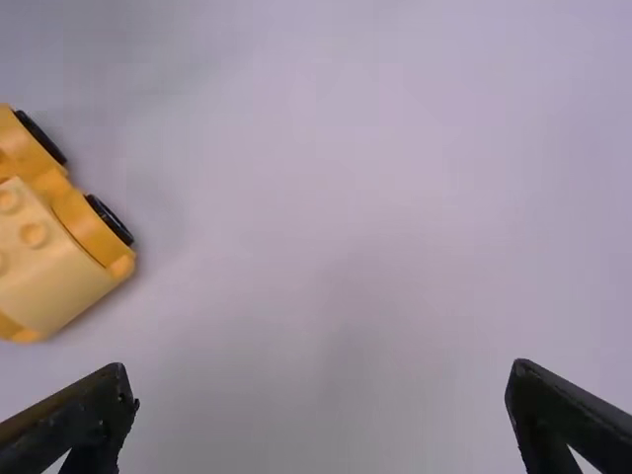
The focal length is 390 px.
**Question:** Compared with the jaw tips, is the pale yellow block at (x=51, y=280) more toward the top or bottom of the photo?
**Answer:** top

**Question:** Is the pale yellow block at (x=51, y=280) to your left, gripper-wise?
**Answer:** yes

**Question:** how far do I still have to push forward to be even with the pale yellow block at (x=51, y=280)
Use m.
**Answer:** 0.046

